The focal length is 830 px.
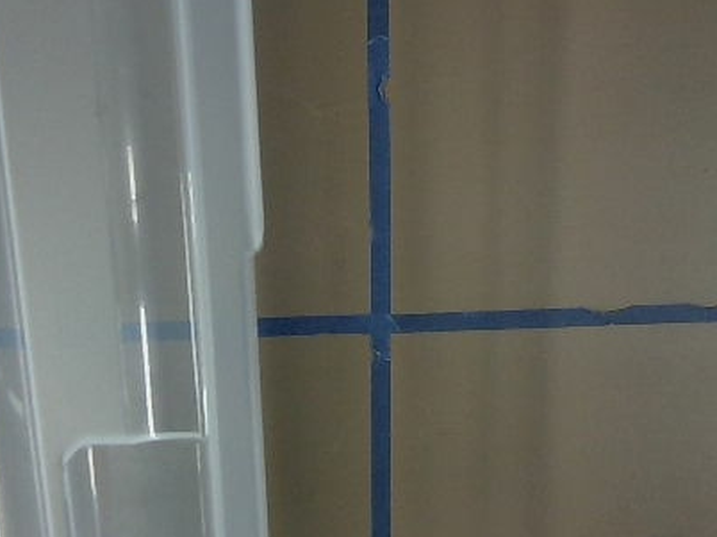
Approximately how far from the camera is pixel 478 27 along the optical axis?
1.242ft

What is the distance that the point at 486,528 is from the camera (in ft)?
1.450

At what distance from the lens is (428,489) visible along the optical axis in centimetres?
43.3

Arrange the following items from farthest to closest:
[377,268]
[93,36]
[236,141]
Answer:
[377,268], [93,36], [236,141]

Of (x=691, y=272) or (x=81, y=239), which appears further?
(x=691, y=272)

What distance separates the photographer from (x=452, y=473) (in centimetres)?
43.2

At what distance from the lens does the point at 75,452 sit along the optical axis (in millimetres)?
410

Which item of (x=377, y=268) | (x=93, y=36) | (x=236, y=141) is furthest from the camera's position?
(x=377, y=268)

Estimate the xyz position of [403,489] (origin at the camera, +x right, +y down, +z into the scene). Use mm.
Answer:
(23, 115, 432)

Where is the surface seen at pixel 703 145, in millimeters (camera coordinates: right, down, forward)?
(164, -59, 402)

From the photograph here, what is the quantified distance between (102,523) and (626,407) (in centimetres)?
27.5

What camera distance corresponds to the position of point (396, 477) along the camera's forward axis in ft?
1.410

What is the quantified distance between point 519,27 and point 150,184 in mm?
184

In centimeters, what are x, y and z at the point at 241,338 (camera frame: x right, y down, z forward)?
(-3.2, 1.9, 22.4)

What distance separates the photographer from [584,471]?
0.439 metres

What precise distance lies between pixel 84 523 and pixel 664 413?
0.303 meters

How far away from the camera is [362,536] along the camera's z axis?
436 millimetres

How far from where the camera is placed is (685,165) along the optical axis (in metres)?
0.403

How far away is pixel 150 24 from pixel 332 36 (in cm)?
8.1

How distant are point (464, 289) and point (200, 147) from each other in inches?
8.84

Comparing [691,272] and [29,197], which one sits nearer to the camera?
[29,197]

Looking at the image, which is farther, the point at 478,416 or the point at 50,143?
the point at 478,416

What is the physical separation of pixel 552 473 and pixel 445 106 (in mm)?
199
